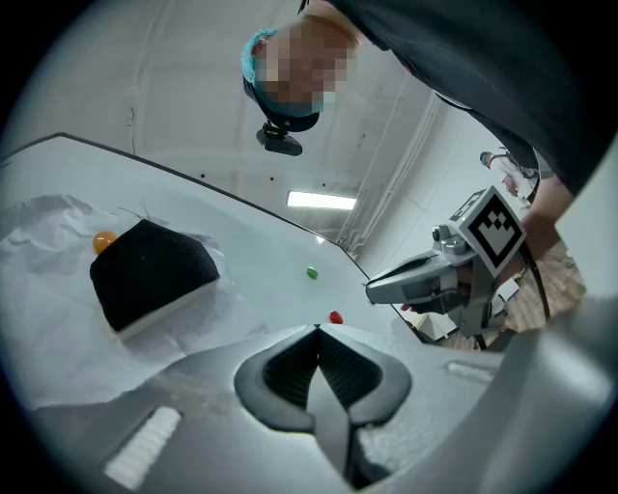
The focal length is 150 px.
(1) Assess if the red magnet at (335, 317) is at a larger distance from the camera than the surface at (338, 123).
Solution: no
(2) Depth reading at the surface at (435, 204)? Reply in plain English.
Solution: The distance between the lens and the surface at (435, 204) is 2.21 meters.
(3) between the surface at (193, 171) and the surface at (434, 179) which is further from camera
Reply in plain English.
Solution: Of the surface at (193, 171) and the surface at (434, 179), the camera is farther from the surface at (434, 179).
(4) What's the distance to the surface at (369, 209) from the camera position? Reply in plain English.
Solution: In camera coordinates, the surface at (369, 209) has a depth of 3.12 meters.
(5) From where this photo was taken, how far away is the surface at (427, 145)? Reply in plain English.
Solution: The estimated depth of the surface at (427, 145) from the camera is 2.04 meters.
